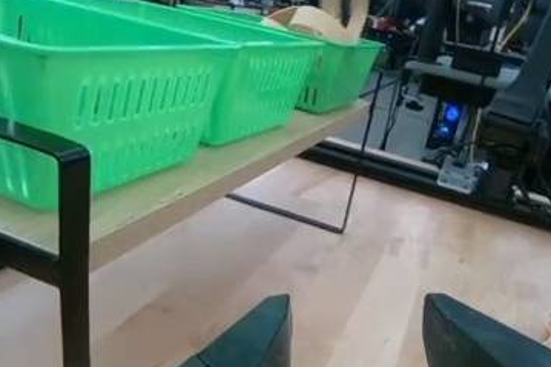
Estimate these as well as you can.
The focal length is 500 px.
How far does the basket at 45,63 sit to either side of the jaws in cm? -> left: 8.4
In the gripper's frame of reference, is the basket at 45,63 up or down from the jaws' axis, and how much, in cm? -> up: 5.0
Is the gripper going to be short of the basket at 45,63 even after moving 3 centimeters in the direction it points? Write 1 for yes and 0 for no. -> 1
